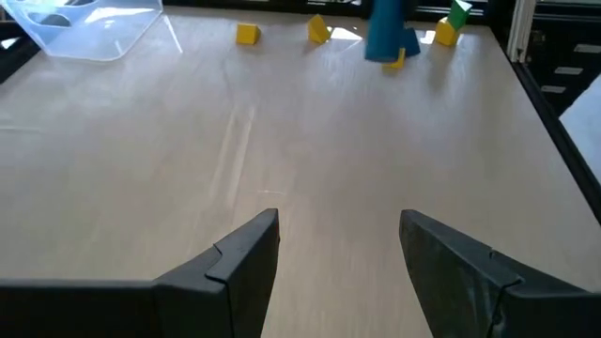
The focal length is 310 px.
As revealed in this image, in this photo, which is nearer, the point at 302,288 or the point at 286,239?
the point at 302,288

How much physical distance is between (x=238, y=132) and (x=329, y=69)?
0.564 ft

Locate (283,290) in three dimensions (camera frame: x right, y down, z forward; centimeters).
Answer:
(-1.7, 9.8, 25.1)

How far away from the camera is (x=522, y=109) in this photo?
1.297 ft

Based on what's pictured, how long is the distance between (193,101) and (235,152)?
106mm

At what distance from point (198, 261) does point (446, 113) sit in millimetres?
391

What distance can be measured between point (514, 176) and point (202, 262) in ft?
1.192

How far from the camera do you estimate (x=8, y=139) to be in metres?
0.343

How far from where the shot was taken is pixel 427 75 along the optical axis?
0.434m

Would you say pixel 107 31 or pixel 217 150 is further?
pixel 107 31

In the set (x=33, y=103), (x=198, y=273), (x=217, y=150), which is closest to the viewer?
(x=198, y=273)

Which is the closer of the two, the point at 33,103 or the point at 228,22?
the point at 33,103

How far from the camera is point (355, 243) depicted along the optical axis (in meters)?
0.277

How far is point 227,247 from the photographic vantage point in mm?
75

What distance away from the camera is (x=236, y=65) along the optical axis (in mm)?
438

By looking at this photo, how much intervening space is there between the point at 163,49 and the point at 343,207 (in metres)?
0.370

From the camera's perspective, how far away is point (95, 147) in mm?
339

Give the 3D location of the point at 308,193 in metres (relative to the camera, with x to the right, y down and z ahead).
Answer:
(0.005, 0.022, 0.309)

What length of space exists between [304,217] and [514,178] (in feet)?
0.764

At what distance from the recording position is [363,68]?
0.440 meters

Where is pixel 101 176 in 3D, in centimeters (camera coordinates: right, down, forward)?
(-21.0, 0.5, 31.5)

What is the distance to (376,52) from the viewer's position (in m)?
0.245

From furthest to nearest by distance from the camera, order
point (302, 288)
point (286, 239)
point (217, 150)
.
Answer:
point (217, 150) > point (286, 239) > point (302, 288)
